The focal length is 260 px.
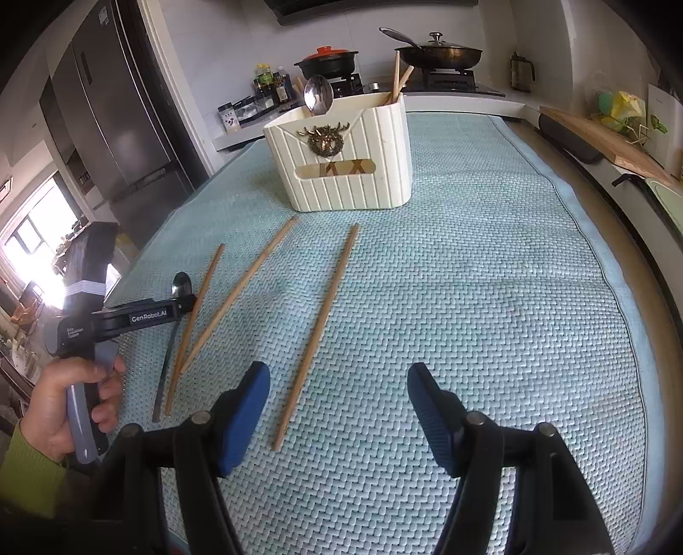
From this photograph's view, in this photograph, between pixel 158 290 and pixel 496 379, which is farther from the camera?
pixel 158 290

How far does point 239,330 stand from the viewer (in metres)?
0.232

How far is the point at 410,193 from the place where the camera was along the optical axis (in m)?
0.314

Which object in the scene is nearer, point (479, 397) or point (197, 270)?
point (479, 397)

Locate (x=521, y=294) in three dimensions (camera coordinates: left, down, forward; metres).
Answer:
(-0.156, -0.001, 0.184)

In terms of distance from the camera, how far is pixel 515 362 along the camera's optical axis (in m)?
0.153

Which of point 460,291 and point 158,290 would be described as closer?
point 460,291

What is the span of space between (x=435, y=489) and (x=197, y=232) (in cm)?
46.9

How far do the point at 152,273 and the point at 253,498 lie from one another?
38.2 centimetres

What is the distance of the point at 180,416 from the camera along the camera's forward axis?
18.1 cm

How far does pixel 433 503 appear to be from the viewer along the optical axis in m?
0.110

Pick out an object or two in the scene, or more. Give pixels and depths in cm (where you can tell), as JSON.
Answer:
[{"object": "cream ribbed utensil holder", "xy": [345, 162], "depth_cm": 26.3}, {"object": "wooden board", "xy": [598, 136]}, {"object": "black pot", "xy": [326, 61]}, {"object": "spoon", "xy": [318, 96], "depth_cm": 28.7}, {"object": "dark fridge", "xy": [115, 119]}, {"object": "frying pan", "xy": [439, 53]}]

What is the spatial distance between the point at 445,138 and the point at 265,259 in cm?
44.3

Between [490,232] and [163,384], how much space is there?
0.373 metres

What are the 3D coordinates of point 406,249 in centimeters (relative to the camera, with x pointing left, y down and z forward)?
(-6.8, -4.6, 24.9)

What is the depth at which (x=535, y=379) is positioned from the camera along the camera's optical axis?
0.140 m

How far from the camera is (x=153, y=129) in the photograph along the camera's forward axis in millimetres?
672

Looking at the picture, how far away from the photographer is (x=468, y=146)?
1.307ft
